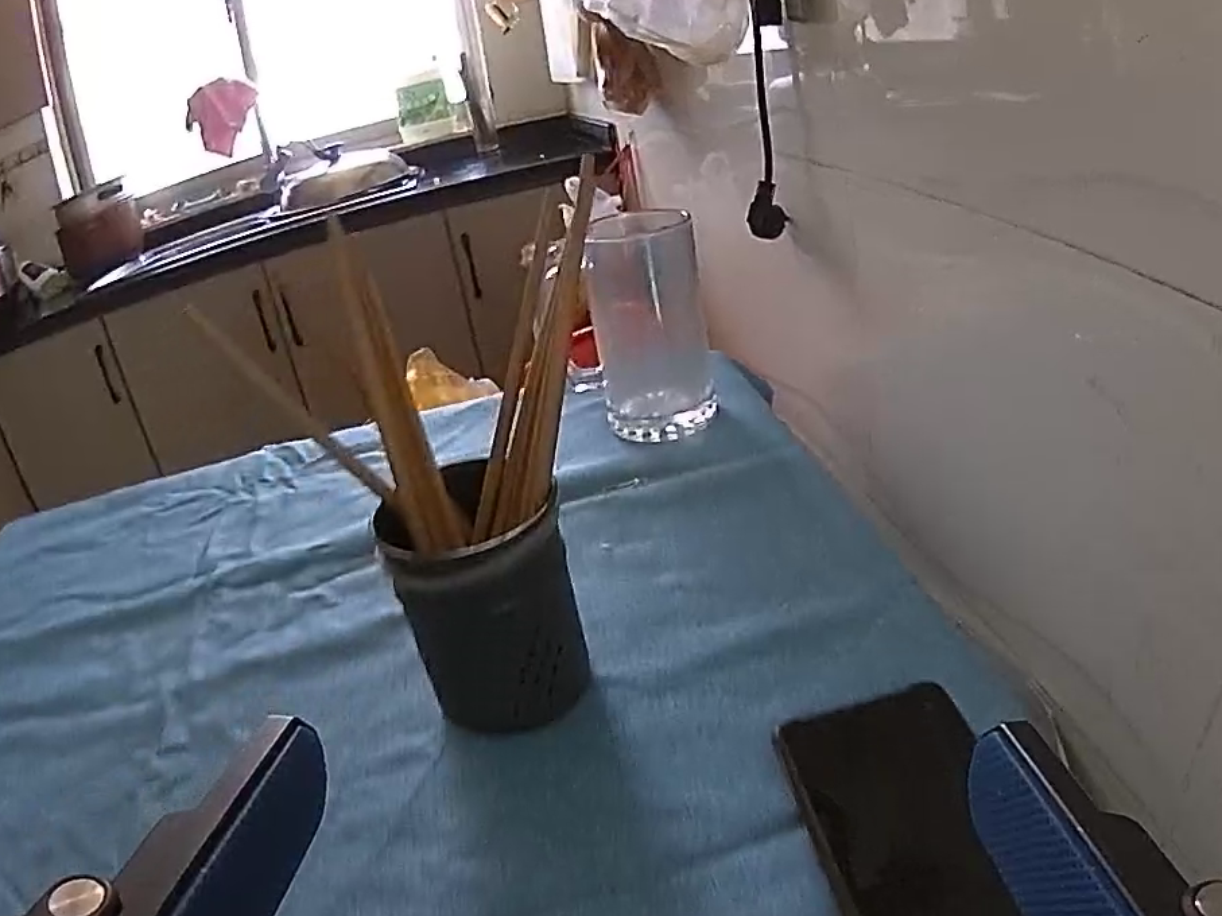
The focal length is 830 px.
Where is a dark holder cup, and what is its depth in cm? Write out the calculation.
Position in the image: (493, 614)
Edge pixels: (410, 626), (573, 594)
Span in the image = sqrt((573 - 410)**2 + (626 - 594)**2) = 166 px
True span ~ 6.9 cm
Depth = focal length * true span / span in the image = 830 * 6.9 / 166 = 34.5 cm
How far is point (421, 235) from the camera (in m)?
1.455
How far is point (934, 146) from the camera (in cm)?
47.6
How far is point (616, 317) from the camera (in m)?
0.547
